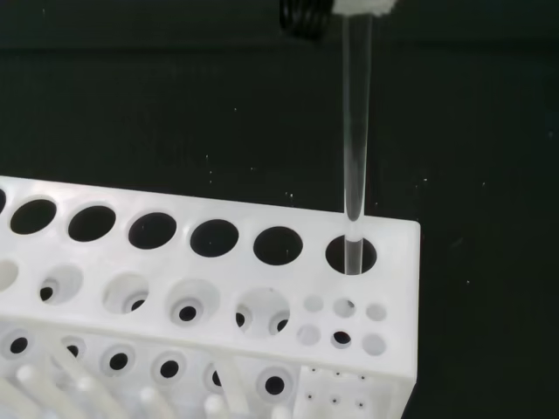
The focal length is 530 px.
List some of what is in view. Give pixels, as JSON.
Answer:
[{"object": "thin clear glass rod", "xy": [354, 157]}]

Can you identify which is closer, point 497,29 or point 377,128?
point 377,128

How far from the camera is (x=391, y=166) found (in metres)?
0.372

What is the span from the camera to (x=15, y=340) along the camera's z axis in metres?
0.304

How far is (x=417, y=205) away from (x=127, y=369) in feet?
0.665

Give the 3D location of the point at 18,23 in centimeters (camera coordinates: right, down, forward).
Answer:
(-24.3, -17.4, 49.8)

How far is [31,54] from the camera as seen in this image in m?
0.467

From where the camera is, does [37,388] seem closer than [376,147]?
Yes

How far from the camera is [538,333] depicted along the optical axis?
29.5 centimetres

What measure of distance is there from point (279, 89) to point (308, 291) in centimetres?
24.6

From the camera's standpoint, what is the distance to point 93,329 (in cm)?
21.2

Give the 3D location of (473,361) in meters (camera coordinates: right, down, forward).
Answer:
(0.102, 0.081, 0.287)

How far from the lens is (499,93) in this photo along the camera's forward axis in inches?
16.13

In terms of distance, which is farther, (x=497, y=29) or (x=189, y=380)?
(x=497, y=29)

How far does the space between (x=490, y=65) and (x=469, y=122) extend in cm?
6.9

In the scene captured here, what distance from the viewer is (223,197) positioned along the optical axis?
362 mm

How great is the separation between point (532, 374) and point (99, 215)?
0.828 feet

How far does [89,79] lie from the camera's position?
44.3cm
